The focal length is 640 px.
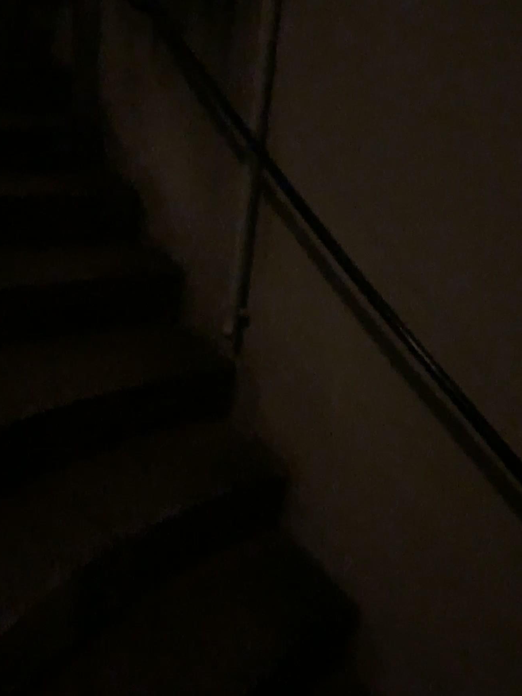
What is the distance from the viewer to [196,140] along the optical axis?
186 cm

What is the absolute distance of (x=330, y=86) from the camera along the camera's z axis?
4.53 feet

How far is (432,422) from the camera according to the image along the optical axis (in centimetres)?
127

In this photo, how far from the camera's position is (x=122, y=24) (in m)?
2.15

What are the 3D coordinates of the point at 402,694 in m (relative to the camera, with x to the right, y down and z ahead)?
(0.31, 0.76, 1.40)

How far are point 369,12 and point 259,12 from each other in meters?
0.38

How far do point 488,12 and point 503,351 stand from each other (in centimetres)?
57

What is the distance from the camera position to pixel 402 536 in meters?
1.37

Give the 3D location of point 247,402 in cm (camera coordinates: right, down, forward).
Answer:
(-4, 15, 182)

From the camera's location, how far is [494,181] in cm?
109

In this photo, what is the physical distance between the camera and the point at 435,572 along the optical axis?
1.30 m

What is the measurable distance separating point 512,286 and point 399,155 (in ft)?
1.16

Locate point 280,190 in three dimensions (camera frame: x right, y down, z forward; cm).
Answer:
(5, -39, 158)

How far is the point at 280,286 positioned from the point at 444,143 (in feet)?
1.94

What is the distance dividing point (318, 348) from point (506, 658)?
29.2 inches

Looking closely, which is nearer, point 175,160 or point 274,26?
point 274,26

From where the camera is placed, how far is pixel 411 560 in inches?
53.3

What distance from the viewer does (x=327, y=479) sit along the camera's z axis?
61.3 inches

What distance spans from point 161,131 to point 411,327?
3.76 feet

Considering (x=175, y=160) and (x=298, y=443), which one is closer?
(x=298, y=443)
